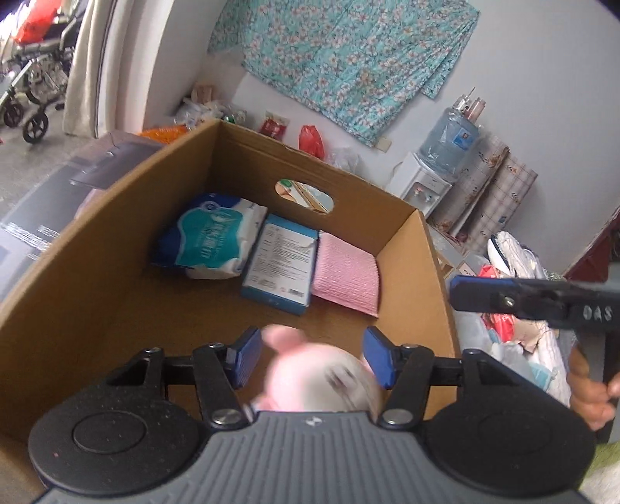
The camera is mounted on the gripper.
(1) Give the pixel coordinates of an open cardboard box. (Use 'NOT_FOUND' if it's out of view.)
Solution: column 116, row 248
